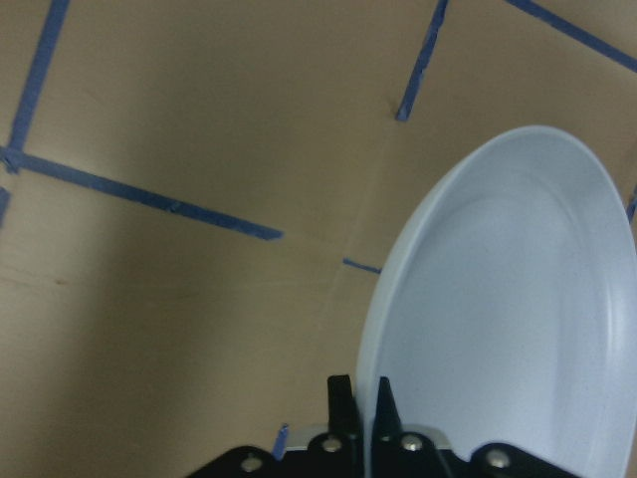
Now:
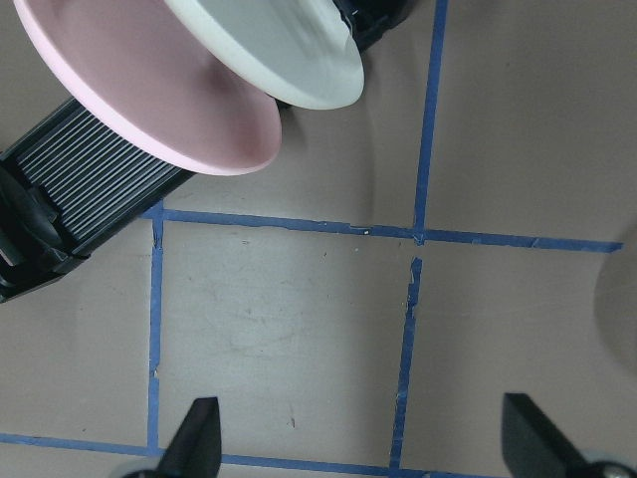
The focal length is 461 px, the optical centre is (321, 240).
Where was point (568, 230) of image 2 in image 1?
[220, 201]
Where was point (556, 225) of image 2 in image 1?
[206, 191]
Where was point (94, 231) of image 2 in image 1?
out of view
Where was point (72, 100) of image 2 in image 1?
out of view
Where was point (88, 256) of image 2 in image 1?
out of view
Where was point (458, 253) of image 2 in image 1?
[65, 196]
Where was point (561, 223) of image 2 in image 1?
[213, 190]
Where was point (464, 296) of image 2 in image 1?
[64, 257]
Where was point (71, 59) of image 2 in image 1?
out of view
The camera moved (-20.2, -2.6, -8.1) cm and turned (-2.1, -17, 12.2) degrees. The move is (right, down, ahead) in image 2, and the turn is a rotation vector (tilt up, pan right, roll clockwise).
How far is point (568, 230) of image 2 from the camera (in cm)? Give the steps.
In image 1: (220, 201)
Lens distortion: small
With the camera's turn undone = (220, 201) rotated by (2.1, 17, -12.2) degrees = (350, 192)
Disparity in x = 350 - 568 = -218 px
Pixels from centre = 350 - 321 = 29 px
Depth = (focal length * move right - pixels from centre * move ahead) / disparity = (461 * (-20.2) - 29 * (-8.1)) / (-218) = (-9312.2 - (-234.9)) / (-218) = -9077.3 / (-218) = 41.6 cm
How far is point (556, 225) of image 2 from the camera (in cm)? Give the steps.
In image 1: (206, 191)
Lens distortion: small
With the camera's turn undone = (206, 191) rotated by (2.1, 17, -12.2) degrees = (335, 186)
Disparity in x = 335 - 556 = -221 px
Pixels from centre = 335 - 321 = 14 px
Depth = (focal length * move right - pixels from centre * move ahead) / disparity = (461 * (-20.2) - 14 * (-8.1)) / (-221) = (-9312.2 - (-113.4)) / (-221) = -9198.8 / (-221) = 41.6 cm
